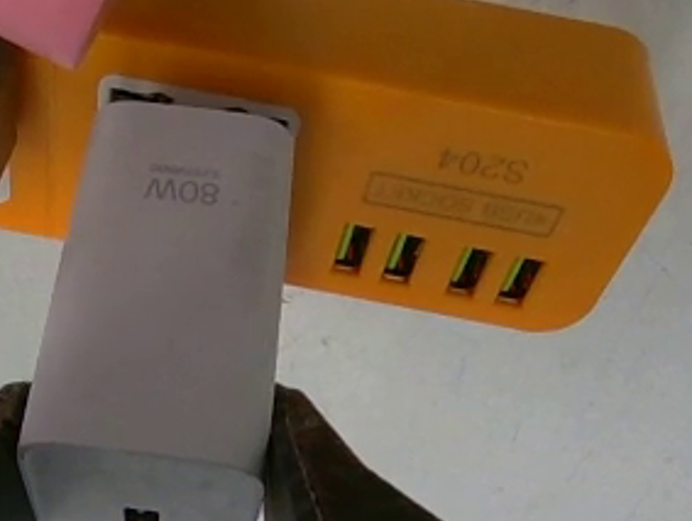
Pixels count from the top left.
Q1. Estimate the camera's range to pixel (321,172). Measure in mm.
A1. 166 mm

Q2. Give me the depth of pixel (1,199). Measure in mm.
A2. 173 mm

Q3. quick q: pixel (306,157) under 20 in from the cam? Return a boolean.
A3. true

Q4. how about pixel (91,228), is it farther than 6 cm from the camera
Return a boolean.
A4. true

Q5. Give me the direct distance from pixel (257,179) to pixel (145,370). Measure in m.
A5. 0.035 m

